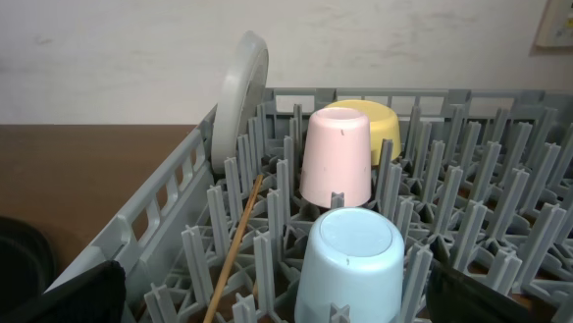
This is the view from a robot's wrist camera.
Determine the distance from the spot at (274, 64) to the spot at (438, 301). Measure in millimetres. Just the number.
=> 534
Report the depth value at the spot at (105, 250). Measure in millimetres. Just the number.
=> 214
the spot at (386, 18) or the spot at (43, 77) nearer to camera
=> spot at (386, 18)
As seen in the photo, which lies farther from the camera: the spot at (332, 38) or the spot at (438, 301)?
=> spot at (332, 38)
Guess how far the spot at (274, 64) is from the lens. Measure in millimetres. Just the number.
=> 575
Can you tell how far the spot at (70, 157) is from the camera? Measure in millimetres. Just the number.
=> 538
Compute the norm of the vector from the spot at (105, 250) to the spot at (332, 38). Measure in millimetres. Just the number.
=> 474
